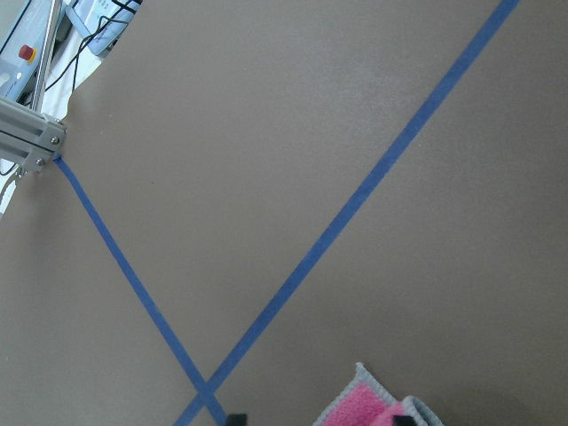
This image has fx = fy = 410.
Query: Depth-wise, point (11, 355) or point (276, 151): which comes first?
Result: For point (11, 355) versus point (276, 151), closer to the camera is point (276, 151).
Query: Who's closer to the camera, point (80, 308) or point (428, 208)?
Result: Comparing how far point (80, 308) and point (428, 208) are from the camera, the nearer is point (428, 208).
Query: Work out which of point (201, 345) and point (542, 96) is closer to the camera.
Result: When point (201, 345) and point (542, 96) are compared by distance to the camera, the closer is point (542, 96).
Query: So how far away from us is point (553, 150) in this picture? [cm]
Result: The z-distance from the camera to point (553, 150) is 22.3 centimeters.
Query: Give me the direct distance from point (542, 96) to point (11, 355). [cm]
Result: Point (11, 355) lies at a distance from point (542, 96) of about 53.8 centimeters.
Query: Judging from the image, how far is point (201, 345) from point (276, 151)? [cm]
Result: The Euclidean distance from point (201, 345) to point (276, 151) measures 16.1 centimeters.
